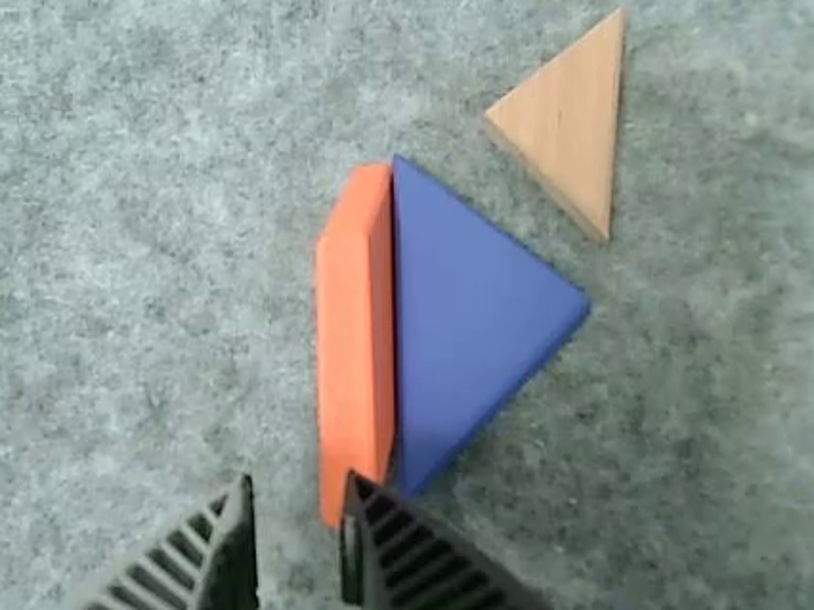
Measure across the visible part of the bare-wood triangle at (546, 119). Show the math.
True span ≈ 2.2 cm
Opposite edges: (486, 115), (617, 125)
Span in the image = √((617 − 486)² + (125 − 115)²) = 131 px
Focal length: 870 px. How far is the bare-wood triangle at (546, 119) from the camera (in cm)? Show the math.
Distance from the camera = focal length × true span / span in the image = 870 × 2.2 / 131 = 14.6 cm
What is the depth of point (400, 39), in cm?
17.1
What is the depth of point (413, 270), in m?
0.148
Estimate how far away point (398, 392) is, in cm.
14.7
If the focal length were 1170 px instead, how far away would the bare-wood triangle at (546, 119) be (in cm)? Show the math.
Distance from the camera = focal length × true span / span in the image = 1170 × 2.2 / 131 = 19.6 cm
